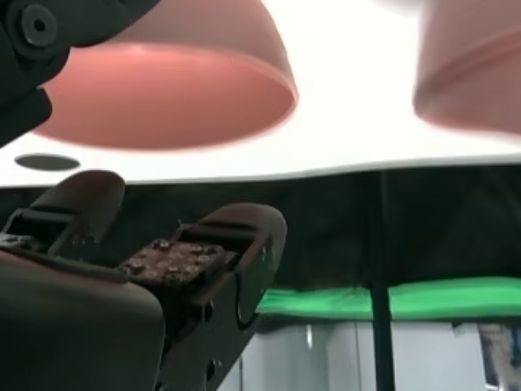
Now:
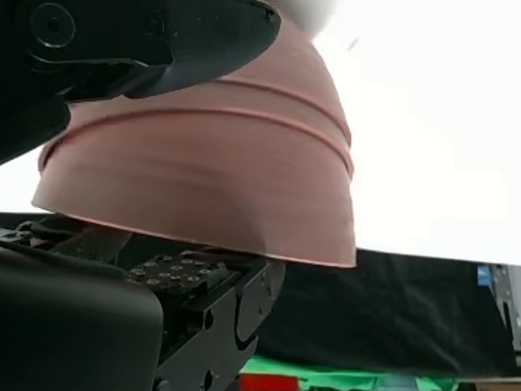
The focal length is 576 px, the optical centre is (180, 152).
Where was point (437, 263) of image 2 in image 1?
out of view
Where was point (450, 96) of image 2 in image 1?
out of view
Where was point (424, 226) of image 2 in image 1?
out of view
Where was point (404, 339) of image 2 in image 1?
out of view
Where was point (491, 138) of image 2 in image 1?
out of view
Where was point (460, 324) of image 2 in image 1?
out of view
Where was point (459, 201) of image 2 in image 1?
out of view
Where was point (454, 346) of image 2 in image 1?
out of view
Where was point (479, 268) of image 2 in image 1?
out of view
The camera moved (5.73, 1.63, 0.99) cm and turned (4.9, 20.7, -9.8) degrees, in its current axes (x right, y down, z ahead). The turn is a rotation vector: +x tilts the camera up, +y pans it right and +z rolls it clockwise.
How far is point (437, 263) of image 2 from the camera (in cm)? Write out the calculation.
Same point in image 1: out of view, so can't triangulate
Depth ≈ 95.4 cm
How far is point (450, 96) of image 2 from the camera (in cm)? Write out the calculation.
Same point in image 1: out of view, so can't triangulate
Depth ≈ 32.6 cm
